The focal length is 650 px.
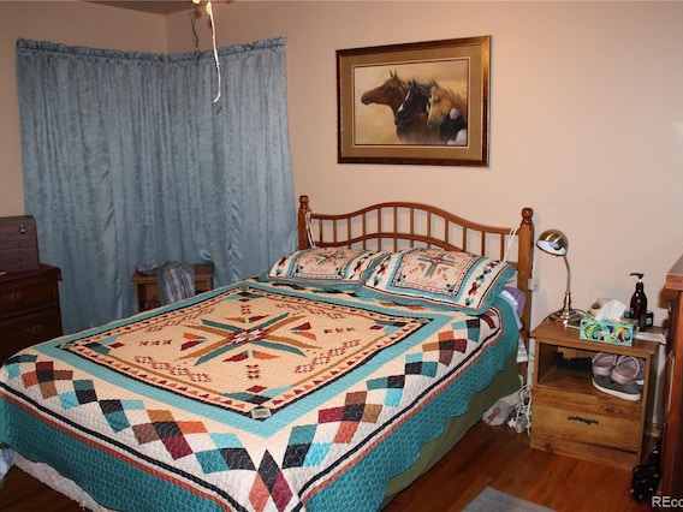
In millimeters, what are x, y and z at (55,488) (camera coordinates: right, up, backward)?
(-1112, -906, -2526)

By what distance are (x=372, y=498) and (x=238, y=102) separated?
118 inches

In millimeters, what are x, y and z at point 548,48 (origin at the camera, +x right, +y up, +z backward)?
(1040, 1040, -3240)

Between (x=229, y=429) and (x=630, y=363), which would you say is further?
(x=630, y=363)

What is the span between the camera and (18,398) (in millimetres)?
2511

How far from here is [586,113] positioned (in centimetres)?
319

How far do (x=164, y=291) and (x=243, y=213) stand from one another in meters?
0.76

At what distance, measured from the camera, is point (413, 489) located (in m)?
2.80

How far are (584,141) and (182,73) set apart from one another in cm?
283

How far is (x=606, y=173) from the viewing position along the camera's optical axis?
10.4ft

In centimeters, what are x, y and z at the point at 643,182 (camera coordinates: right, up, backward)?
(145, 35, -309)

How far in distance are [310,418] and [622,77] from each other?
87.6 inches

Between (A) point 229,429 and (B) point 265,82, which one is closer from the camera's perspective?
(A) point 229,429

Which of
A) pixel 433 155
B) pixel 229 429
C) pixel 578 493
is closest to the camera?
pixel 229 429

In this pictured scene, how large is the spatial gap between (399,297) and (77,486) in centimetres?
171

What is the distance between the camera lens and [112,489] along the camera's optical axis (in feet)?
7.13

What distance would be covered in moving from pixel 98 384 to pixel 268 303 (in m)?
1.13

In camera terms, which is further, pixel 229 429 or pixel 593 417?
pixel 593 417

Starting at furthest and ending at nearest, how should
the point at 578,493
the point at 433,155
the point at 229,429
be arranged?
1. the point at 433,155
2. the point at 578,493
3. the point at 229,429

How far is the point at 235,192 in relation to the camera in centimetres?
448

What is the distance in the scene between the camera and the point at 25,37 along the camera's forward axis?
399 centimetres

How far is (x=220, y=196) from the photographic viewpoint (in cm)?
459

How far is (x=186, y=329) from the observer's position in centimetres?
295
